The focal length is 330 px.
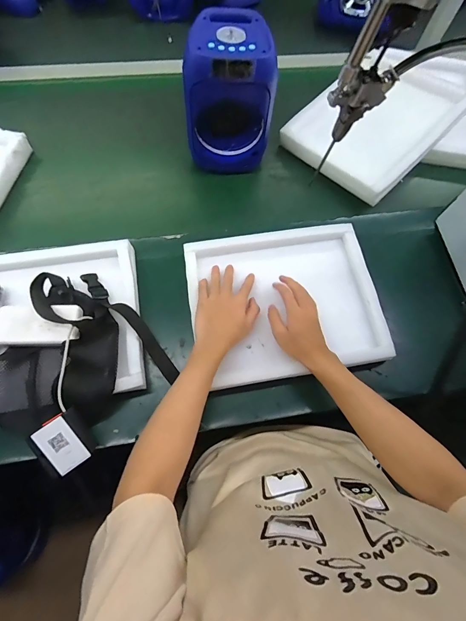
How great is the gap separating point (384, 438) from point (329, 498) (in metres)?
0.129

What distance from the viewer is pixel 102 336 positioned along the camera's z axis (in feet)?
1.916

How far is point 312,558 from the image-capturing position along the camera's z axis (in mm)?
293

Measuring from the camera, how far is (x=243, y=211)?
2.817 feet

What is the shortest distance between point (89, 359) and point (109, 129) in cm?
58.0

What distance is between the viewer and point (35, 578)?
105.4 cm

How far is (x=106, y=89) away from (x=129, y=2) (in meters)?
0.417

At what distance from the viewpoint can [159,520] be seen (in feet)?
1.142

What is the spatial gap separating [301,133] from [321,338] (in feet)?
1.630

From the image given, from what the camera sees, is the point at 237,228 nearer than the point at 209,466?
No

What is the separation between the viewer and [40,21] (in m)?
0.957

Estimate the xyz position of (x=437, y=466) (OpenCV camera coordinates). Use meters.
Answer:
(0.264, 0.202, 0.428)

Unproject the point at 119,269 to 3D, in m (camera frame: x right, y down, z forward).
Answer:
(-0.216, -0.078, 0.629)

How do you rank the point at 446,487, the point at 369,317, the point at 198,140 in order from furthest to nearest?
the point at 198,140 → the point at 369,317 → the point at 446,487

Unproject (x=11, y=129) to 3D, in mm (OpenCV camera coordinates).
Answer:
(-505, -413, 752)

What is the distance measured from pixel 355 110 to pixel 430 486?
0.455 m

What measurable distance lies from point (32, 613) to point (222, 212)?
1367 mm

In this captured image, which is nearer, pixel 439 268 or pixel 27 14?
pixel 439 268

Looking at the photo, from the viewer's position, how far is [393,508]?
1.372 ft

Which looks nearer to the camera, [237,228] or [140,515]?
[140,515]

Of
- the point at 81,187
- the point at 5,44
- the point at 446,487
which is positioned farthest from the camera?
the point at 5,44

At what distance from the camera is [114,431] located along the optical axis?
56.0 centimetres

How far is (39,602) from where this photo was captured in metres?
1.055
